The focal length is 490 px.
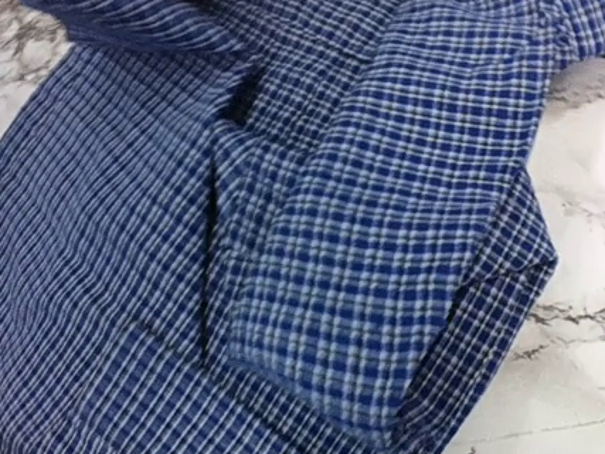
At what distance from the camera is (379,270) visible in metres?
0.143

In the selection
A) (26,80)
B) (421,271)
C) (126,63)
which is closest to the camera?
(421,271)

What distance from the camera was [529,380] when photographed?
0.526 feet

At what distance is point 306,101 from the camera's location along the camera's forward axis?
0.212 m

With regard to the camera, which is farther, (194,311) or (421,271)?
(194,311)

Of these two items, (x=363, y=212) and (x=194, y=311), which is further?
(x=194, y=311)

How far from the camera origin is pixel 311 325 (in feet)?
0.469

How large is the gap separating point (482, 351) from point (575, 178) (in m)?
0.081

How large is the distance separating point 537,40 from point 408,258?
0.099m

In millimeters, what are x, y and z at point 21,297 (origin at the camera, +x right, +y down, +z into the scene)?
(-148, 35, 226)

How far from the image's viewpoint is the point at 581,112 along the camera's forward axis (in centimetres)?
18.1

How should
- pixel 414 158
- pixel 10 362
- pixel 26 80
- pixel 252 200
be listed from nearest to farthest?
pixel 414 158
pixel 252 200
pixel 10 362
pixel 26 80

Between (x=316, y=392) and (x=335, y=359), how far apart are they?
11mm

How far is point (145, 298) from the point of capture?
0.193 meters

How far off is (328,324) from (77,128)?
18.6cm

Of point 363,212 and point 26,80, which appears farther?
point 26,80

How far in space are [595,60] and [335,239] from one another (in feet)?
0.491

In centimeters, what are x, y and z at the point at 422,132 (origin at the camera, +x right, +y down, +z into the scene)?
(4.1, -3.3, 16.3)

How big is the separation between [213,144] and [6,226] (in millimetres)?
151

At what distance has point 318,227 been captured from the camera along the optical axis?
0.156m

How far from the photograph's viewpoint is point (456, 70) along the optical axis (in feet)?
0.557

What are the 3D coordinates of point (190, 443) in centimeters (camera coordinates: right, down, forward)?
(-4.4, 8.4, 17.4)

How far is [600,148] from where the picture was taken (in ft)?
0.575
